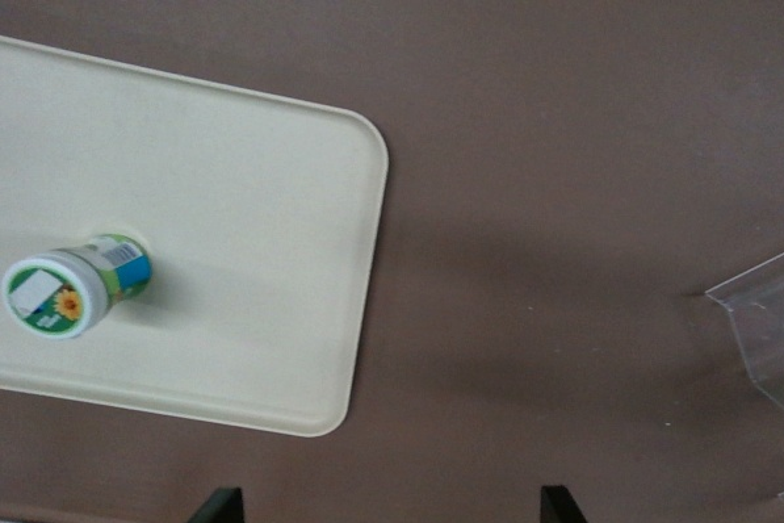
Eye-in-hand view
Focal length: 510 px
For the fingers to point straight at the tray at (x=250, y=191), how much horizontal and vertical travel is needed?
left by 12.3 centimeters, then up by 11.7 centimeters
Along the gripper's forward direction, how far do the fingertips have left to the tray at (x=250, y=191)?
23.7 centimeters
